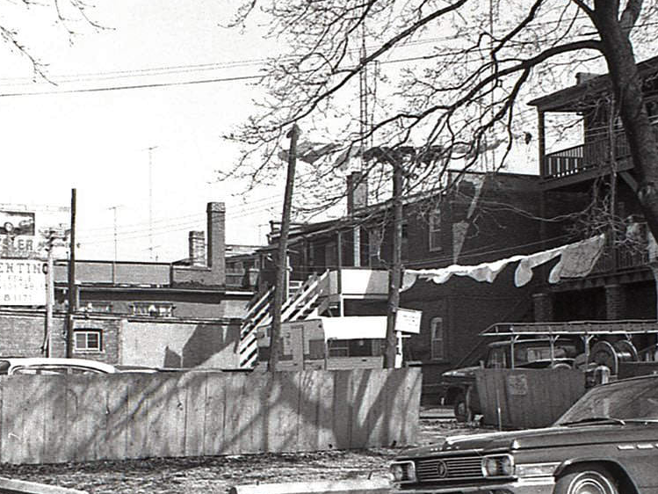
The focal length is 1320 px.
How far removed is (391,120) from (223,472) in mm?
5369

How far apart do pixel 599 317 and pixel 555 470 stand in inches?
1129

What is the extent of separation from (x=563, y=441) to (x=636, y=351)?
21641mm

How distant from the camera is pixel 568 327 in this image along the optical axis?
93.3 feet

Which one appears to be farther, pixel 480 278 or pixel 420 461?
pixel 480 278

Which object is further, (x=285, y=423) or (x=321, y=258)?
(x=321, y=258)

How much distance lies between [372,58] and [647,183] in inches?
157

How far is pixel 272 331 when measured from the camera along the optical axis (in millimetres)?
34091

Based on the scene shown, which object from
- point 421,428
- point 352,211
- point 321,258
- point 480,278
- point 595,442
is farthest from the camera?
point 321,258

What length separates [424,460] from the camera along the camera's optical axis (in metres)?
12.4

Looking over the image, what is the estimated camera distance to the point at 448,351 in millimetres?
45528

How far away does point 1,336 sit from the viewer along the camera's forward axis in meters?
60.5

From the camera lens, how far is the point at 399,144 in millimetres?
18462

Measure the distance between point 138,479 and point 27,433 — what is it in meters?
2.18

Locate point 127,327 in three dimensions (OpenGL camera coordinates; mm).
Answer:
(-9169, -3669, -59626)

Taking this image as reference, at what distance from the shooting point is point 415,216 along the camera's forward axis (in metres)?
20.0

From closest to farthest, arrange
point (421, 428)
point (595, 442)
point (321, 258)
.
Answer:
1. point (595, 442)
2. point (421, 428)
3. point (321, 258)

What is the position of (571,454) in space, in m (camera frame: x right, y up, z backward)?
(2.17, -1.86, -11.87)

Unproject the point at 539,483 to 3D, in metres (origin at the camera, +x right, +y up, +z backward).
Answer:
(1.86, -2.09, -11.70)

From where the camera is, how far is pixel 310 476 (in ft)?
58.0

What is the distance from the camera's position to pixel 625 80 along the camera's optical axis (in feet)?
57.8

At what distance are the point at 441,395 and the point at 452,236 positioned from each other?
9211 millimetres
